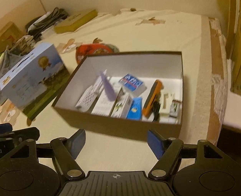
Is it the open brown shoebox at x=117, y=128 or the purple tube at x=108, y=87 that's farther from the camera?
purple tube

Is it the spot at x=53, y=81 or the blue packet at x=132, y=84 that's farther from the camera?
spot at x=53, y=81

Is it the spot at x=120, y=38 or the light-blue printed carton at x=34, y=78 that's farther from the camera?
spot at x=120, y=38

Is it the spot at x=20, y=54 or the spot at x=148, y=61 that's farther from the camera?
spot at x=20, y=54

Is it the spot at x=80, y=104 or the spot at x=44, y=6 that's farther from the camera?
spot at x=44, y=6

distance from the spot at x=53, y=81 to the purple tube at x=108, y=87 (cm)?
29

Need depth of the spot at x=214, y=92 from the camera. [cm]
40

